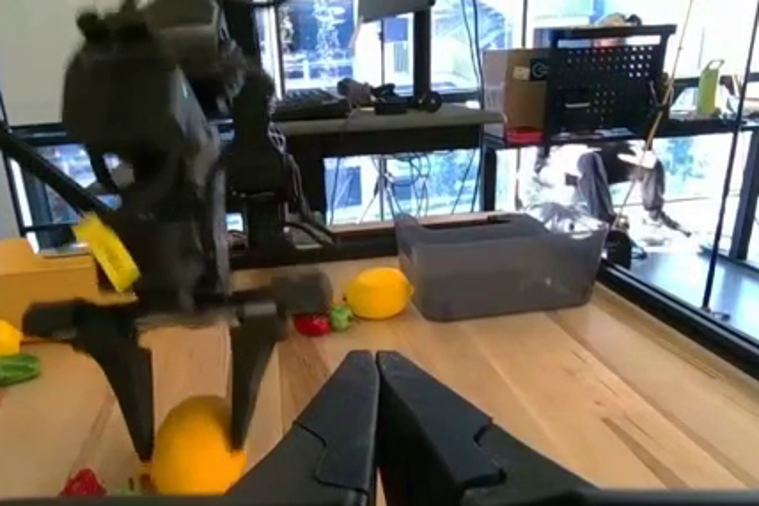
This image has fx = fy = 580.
Prompt: To crop the green pepper at (16, 370) out of the photo while keeping the yellow lemon-like fruit at (197, 464), which edge should you trim from: bottom or top?
Response: Top

Prompt: If this image were a map with north pointing up, which of the green pepper at (16, 370) or the yellow lemon at (378, 293) would lie further north?
Response: The yellow lemon

Prompt: Flicking between left and right images of a stereo camera here, which would appear to jump more: the yellow lemon-like fruit at (197, 464) or the green pepper at (16, 370)?
Response: The yellow lemon-like fruit

Prompt: Suppose the green pepper at (16, 370) is moved to where the yellow lemon-like fruit at (197, 464) now sits. Which way does it go in the image, right or left?
Response: Right

Prompt: If the two were slid sideways, each keeping its distance from the camera, until they overlapped in the picture, which of the yellow lemon at (378, 293) or the yellow lemon-like fruit at (197, 464) would be on top?
Response: The yellow lemon-like fruit

Prompt: After a horizontal flip of this frame, like a selfie preview, where would the green pepper at (16, 370) appear: right or left?
Response: Right

